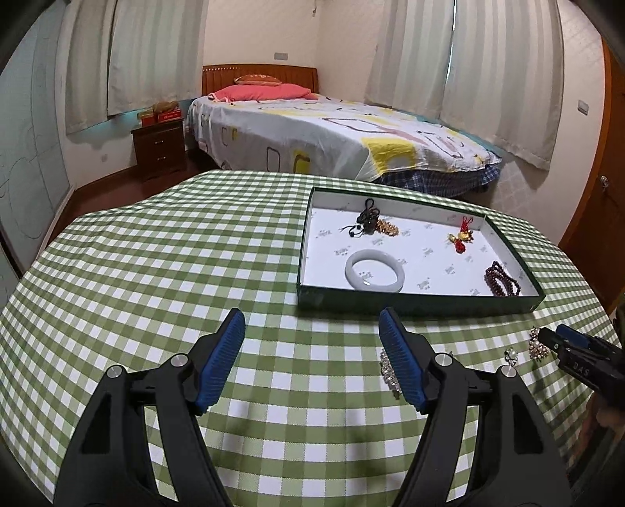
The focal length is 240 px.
Question: From this vantage point, how far off is the tray near column 414, row 302?
Answer: about 209 mm

Question: What is the depth separation between the bed near column 332, row 137 and the nightstand near column 158, row 148, the farther of the two?
Answer: about 975 mm

Question: Find the distance between the spot at column 279, row 82 and the camera.
Answer: about 1813 mm

Question: For this image, determine the depth of the spot at column 479, row 192.
Answer: about 1466 mm

